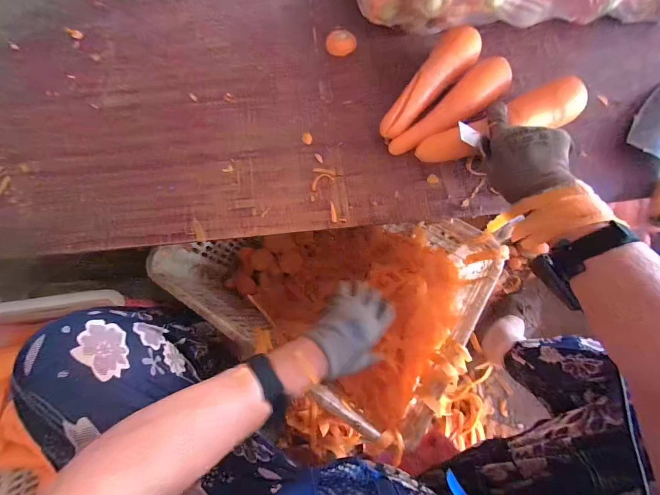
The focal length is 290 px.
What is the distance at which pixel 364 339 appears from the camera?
15.81 inches

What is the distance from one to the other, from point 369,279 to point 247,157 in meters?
0.32

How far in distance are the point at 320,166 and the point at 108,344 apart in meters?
0.34

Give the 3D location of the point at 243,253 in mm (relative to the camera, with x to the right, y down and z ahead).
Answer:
(-221, 16, 753)

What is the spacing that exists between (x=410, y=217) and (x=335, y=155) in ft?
0.48

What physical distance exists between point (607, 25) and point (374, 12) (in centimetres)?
40.2

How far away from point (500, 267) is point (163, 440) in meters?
0.47

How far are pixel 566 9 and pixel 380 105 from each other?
301 mm

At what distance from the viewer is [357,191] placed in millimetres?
434

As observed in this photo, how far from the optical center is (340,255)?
0.68m

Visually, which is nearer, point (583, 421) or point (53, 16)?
point (583, 421)

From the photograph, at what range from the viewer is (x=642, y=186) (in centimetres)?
42.0

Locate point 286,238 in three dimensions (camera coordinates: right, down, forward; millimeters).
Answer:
(-113, -24, 756)

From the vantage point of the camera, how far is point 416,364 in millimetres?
479

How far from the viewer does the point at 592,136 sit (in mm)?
443

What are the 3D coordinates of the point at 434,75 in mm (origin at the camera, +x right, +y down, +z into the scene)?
(152, -251, 427)

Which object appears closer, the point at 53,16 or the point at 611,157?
the point at 611,157

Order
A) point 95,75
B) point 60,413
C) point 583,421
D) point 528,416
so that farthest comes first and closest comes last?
point 528,416 > point 95,75 > point 583,421 > point 60,413

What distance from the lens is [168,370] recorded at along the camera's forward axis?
0.34 m

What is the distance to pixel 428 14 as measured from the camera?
15.93 inches

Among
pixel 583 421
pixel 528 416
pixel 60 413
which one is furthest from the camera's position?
pixel 528 416

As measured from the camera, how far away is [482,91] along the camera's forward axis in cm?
41.1

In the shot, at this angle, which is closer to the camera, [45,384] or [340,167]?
[45,384]
